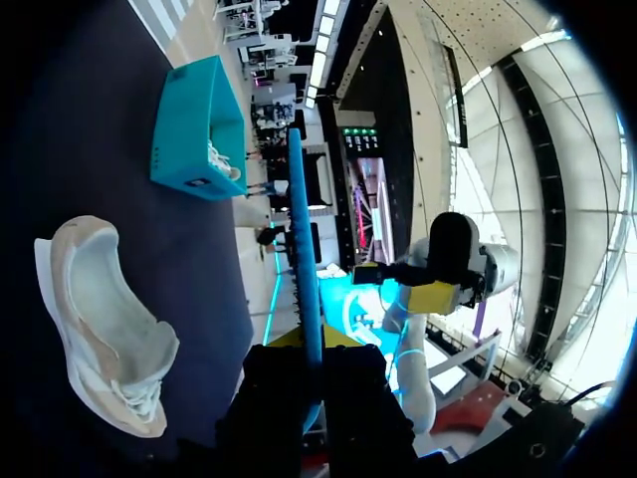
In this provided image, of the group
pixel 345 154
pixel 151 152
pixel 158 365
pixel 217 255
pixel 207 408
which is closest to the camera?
pixel 158 365

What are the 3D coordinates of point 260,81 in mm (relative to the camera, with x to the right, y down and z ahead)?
(-1755, -5098, 4976)

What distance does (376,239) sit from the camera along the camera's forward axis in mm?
6897

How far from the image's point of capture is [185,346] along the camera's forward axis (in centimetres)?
36.3

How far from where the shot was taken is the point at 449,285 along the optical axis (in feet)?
0.479

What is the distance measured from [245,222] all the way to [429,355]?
453.8cm

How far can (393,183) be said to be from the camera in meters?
6.407

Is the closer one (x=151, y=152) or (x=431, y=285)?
(x=431, y=285)

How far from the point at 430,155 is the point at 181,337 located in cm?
624.2

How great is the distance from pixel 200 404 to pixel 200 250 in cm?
42.4

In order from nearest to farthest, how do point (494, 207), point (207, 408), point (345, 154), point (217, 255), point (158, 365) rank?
point (158, 365) < point (207, 408) < point (217, 255) < point (494, 207) < point (345, 154)

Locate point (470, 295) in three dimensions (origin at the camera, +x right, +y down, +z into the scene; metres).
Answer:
(0.149, 0.050, 0.160)

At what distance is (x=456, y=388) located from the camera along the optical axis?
1878mm

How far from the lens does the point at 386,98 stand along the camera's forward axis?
5.546 meters

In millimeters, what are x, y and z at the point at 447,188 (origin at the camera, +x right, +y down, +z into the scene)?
(3680, -1552, 4951)

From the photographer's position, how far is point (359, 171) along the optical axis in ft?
22.637

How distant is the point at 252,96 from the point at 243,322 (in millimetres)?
6986

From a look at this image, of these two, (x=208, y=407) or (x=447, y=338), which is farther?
(x=447, y=338)

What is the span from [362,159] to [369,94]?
2.599 meters

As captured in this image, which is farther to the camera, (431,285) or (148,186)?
(148,186)

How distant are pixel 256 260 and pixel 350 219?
358.4 cm

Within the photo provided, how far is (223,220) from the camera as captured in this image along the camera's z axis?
0.793m

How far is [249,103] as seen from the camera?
16.716ft
